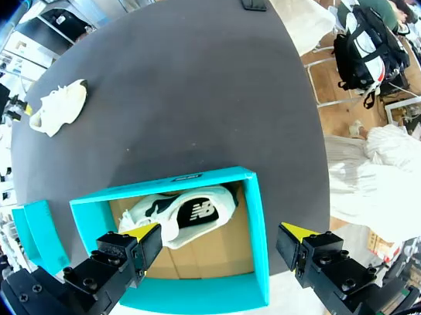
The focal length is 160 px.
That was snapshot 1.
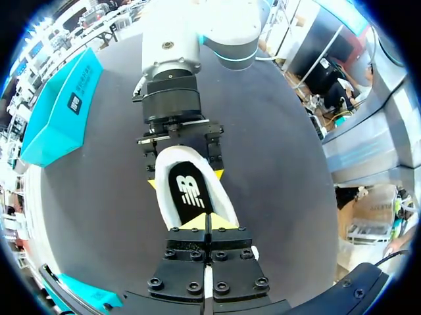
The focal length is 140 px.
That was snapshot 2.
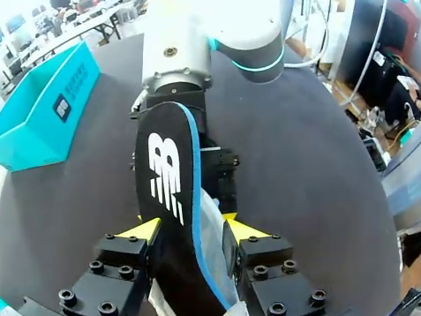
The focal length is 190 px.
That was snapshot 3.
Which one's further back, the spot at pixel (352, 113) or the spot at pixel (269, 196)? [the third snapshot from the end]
spot at pixel (352, 113)

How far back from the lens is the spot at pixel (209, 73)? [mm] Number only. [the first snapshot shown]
365

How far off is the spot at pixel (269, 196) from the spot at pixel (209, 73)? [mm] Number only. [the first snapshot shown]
329

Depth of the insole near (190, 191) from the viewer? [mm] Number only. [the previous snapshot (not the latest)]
214

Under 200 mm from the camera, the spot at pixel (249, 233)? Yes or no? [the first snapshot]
no

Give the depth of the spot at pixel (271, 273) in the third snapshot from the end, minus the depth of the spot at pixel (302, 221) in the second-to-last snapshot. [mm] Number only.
111

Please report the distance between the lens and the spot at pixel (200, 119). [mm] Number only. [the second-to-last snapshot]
205

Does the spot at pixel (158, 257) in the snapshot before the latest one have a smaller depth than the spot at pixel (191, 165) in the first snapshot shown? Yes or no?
yes

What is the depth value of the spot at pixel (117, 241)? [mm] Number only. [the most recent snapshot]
77

